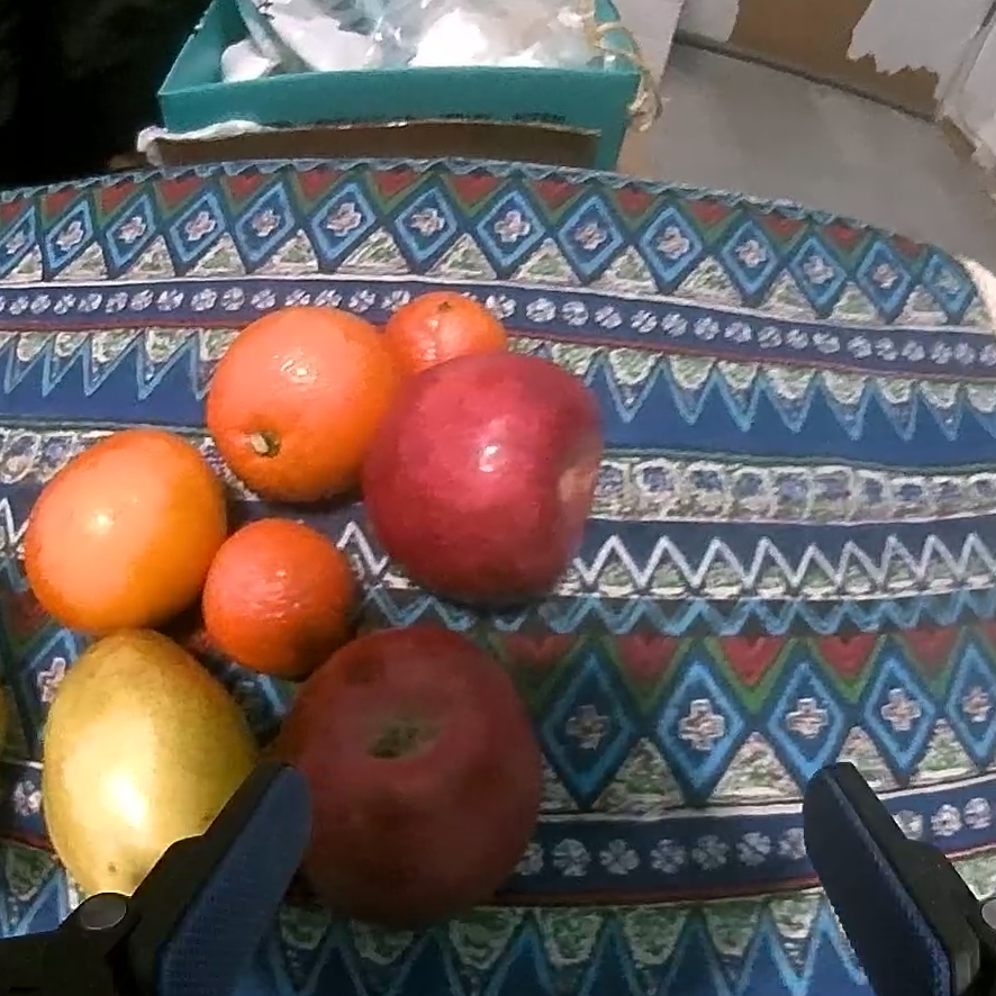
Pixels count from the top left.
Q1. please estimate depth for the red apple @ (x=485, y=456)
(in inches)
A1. 6.6 in

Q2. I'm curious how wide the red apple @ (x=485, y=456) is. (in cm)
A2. 6.1 cm

